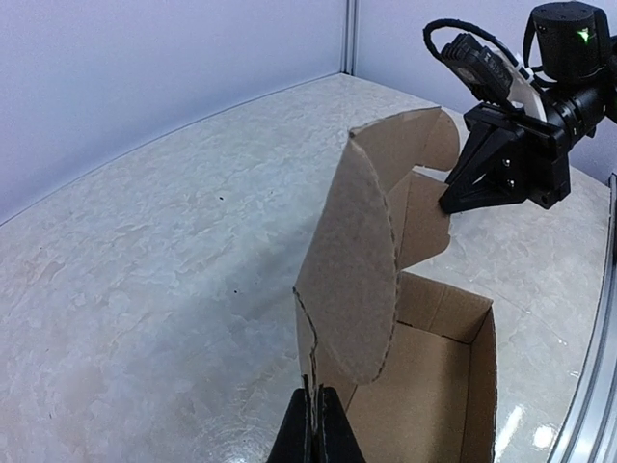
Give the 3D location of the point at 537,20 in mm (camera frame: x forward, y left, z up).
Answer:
(203, -192, 178)

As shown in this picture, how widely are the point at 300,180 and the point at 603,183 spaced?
0.650 meters

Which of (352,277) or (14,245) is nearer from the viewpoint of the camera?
(352,277)

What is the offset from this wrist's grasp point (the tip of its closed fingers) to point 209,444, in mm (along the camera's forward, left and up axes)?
(120, 76, -109)

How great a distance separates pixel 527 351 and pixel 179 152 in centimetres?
55.0

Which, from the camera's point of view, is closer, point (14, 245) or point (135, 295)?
point (135, 295)

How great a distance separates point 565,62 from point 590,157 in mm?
509

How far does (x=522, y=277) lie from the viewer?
33.0 cm

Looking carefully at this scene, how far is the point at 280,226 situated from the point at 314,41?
0.597 metres

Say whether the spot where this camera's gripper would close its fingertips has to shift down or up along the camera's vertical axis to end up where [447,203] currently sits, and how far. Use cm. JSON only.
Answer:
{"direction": "up", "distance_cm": 7.3}

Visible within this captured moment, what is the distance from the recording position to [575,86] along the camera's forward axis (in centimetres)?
21.5

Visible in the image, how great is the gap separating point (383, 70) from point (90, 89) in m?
0.704

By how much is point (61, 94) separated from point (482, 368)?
2.124ft

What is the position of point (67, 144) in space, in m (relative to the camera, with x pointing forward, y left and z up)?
(0.464, 0.410, 0.149)

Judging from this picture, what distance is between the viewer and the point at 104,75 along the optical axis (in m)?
0.454

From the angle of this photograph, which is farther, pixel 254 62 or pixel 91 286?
pixel 254 62

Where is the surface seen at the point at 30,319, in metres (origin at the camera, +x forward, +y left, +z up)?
(0.280, 0.310, -0.097)

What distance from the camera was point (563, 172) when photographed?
0.210 meters

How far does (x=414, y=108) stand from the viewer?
2.186 feet

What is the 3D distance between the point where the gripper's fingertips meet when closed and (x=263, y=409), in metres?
0.172

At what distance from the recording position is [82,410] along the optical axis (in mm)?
220

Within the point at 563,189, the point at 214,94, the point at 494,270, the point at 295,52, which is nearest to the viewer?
the point at 563,189

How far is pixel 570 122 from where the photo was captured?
0.699 feet

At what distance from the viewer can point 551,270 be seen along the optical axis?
33.5cm

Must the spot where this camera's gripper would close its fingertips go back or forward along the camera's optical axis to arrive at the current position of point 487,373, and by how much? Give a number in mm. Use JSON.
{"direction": "forward", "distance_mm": 113}

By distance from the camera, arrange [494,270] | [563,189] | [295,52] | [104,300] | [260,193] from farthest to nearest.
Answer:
[295,52]
[260,193]
[494,270]
[104,300]
[563,189]

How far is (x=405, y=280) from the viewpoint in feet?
0.896
